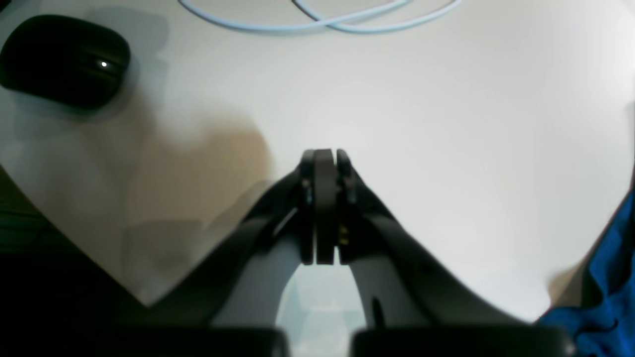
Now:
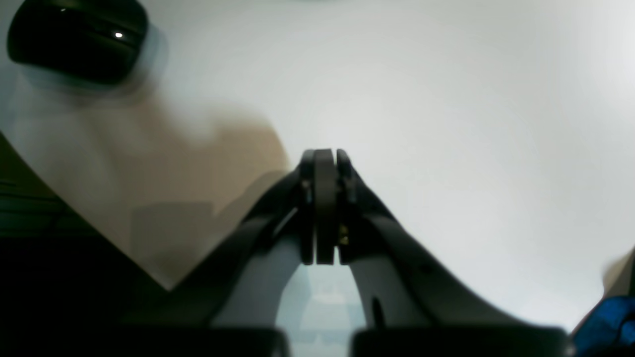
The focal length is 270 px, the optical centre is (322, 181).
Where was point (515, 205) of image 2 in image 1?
[467, 219]
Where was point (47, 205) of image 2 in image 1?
[31, 224]
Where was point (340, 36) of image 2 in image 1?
[308, 65]
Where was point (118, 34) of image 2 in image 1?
[103, 64]
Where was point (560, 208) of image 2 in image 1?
[508, 222]
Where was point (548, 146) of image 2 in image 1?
[496, 165]
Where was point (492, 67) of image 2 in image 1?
[445, 93]
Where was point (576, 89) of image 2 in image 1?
[521, 112]
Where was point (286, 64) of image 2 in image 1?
[259, 91]
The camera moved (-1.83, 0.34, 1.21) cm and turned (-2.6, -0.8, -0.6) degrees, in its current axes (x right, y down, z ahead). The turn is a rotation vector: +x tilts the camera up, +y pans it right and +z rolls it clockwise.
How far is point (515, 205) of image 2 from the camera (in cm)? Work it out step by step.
Match in image 1: (467, 219)
Lens distortion: small
Without the rotation = (467, 219) rotated by (2.6, 0.8, 0.6) degrees = (471, 208)
Disparity in x = 471 - 515 = -44 px
Pixels from centre = 471 - 322 = 149 px
Depth = (focal length * move right - pixels from centre * move ahead) / disparity = (270 * (-1.83) - 149 * 1.21) / (-44) = (-494.1 - 180.29) / (-44) = -674.39 / (-44) = 15.3 cm
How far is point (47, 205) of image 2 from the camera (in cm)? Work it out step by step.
Match in image 1: (31, 224)
Lens distortion: too large to triangulate
Estimated depth ≈ 17.8 cm
